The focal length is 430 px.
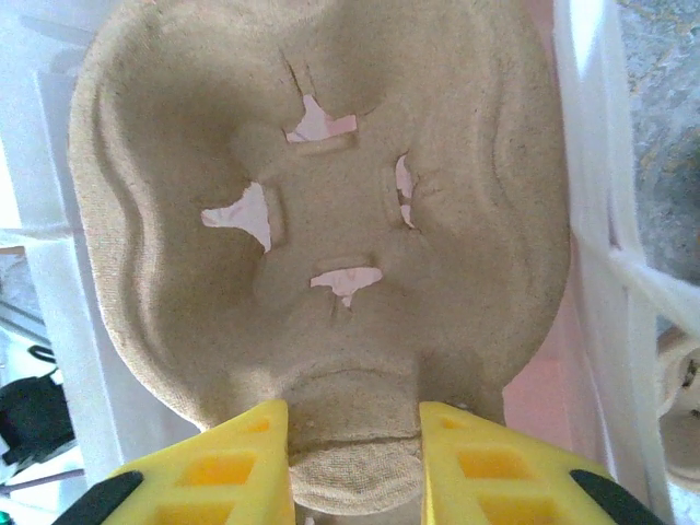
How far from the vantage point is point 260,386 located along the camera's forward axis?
0.097 metres

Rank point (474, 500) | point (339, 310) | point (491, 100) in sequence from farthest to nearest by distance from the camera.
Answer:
point (339, 310) > point (491, 100) > point (474, 500)

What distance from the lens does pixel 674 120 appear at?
9.92 inches

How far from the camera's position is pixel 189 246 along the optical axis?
0.328ft

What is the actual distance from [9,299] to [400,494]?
75.2 cm

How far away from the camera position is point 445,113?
9.1cm

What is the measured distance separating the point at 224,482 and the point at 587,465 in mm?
57

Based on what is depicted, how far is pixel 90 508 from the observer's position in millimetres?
56

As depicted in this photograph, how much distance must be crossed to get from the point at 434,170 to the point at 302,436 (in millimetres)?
65

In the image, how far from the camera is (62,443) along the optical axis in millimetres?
455

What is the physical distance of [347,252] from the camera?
117 millimetres

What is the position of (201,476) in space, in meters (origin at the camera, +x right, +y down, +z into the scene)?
(-0.025, 0.035, 0.070)

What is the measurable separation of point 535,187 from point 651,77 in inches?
9.55

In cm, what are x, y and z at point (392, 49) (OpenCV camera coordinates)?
(0.9, -4.6, 9.2)

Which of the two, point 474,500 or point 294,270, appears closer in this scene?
point 474,500

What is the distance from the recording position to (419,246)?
0.363ft

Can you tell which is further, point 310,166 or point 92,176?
point 310,166

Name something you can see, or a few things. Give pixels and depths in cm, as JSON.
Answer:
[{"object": "brown pulp cup carrier", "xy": [329, 220], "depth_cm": 11.6}]
